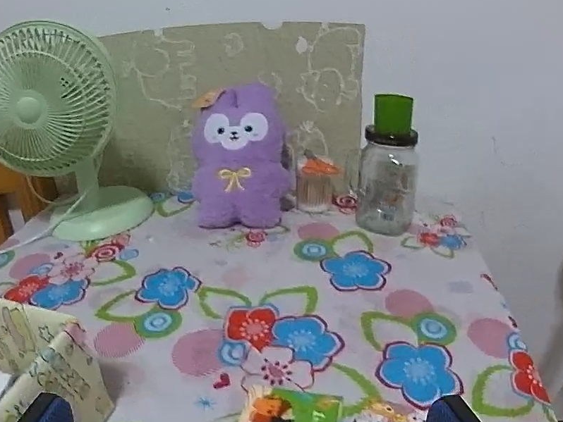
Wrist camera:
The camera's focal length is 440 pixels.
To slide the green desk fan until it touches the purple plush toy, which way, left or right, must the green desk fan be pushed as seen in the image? right
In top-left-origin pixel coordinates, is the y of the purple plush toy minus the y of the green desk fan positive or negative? positive
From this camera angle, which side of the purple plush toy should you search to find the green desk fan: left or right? left
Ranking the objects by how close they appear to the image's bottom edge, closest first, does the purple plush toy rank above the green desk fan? yes
